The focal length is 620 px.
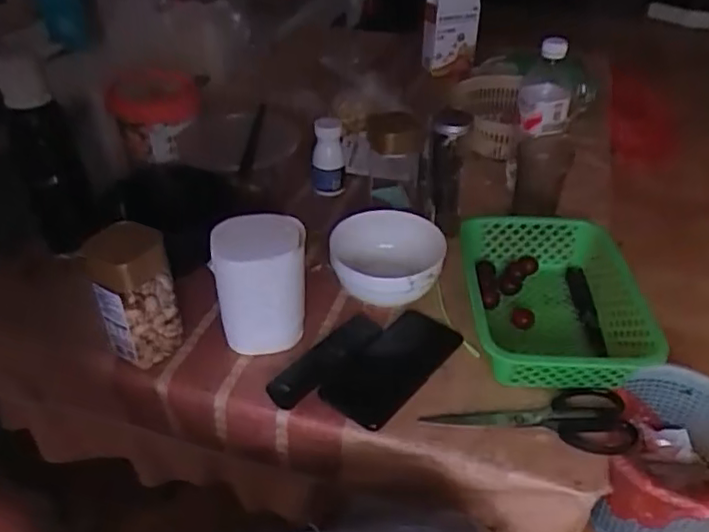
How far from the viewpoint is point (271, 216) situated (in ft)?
2.16

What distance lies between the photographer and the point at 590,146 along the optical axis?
1.05 metres

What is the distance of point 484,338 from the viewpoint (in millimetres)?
605

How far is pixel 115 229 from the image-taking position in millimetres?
597

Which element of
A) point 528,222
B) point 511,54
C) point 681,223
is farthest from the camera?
point 681,223

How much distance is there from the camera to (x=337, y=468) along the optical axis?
632mm

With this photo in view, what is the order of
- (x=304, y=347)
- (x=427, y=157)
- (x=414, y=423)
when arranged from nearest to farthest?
1. (x=414, y=423)
2. (x=304, y=347)
3. (x=427, y=157)

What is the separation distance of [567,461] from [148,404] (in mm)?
444

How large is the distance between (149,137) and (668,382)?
861 mm

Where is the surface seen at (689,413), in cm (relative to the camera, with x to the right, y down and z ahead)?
(51.4, 22.6, 95.3)

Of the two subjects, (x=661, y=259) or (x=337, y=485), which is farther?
(x=661, y=259)

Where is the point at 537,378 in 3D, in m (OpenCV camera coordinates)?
(0.183, 0.112, 0.620)

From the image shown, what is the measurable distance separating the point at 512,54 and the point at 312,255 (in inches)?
25.52

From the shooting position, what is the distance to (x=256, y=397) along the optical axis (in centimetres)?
63.7

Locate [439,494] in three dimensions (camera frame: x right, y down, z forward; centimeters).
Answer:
(8.3, 22.4, 61.0)

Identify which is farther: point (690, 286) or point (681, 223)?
point (681, 223)

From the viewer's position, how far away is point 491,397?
24.82 inches

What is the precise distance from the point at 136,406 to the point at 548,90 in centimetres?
66.1

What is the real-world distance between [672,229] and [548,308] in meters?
0.96

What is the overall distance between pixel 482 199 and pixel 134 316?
0.56 meters

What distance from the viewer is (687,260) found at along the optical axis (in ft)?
4.80

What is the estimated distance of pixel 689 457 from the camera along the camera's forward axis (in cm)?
93.1

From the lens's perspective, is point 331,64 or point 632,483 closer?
point 632,483
